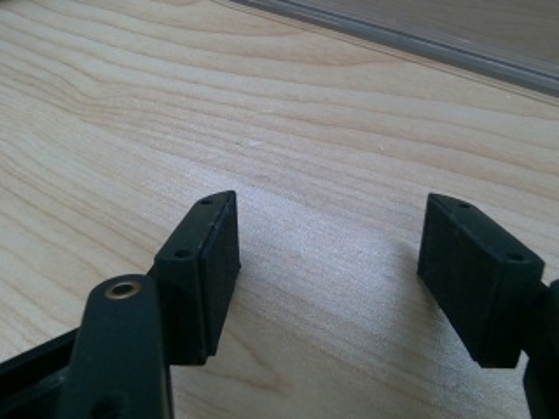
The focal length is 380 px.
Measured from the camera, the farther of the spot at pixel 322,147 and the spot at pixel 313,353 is the spot at pixel 322,147.
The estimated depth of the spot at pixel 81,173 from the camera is 129mm.
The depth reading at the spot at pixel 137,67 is 153mm.
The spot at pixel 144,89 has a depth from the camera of 147mm.
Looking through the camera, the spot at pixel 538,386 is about 62mm away.
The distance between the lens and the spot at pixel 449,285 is 80mm.
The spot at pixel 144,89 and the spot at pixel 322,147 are 72mm apart.
